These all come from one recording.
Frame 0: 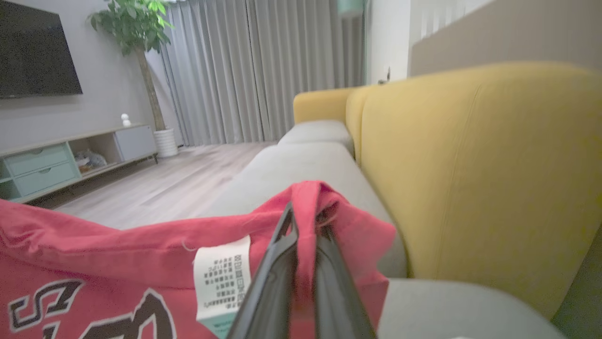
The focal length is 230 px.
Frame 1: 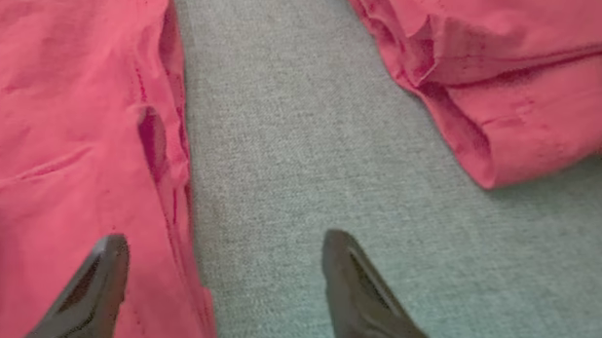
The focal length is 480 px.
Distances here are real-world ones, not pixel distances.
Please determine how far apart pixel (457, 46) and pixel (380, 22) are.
3.7 cm or so.

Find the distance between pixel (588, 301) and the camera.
It's roughly 13.1 cm from the lens.

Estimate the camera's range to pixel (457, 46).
About 16.5 cm from the camera.

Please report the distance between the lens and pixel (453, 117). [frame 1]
16.9 cm from the camera.

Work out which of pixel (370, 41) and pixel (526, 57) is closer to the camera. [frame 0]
Pixel (526, 57), by the look of it.

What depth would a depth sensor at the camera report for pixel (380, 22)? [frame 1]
Roughly 19.1 cm from the viewpoint.

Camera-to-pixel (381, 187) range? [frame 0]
I'd estimate 82.9 cm.

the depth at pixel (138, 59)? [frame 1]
About 16.2 cm.

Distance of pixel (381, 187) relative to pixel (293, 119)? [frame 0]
They're about 287.7 cm apart.

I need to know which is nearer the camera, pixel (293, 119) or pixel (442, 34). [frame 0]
Pixel (442, 34) is nearer.

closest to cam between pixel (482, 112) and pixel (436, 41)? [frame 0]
Pixel (482, 112) is in front.

